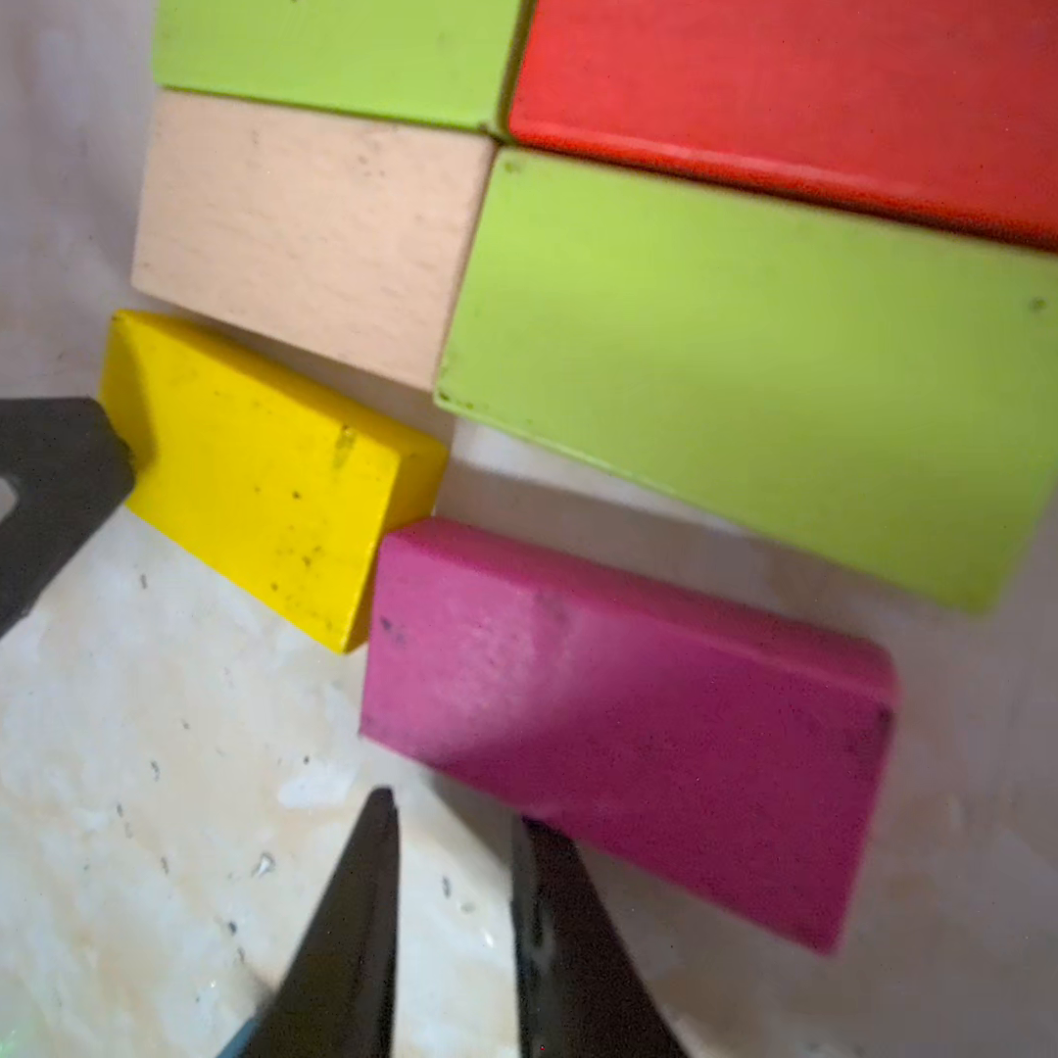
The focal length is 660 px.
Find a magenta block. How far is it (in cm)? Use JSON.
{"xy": [666, 721], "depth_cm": 7.3}
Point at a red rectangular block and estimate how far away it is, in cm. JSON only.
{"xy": [967, 56], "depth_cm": 5.6}
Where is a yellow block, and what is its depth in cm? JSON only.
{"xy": [281, 476], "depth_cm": 9.6}
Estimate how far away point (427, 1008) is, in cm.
11.1
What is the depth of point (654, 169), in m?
0.072
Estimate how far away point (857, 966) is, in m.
0.080
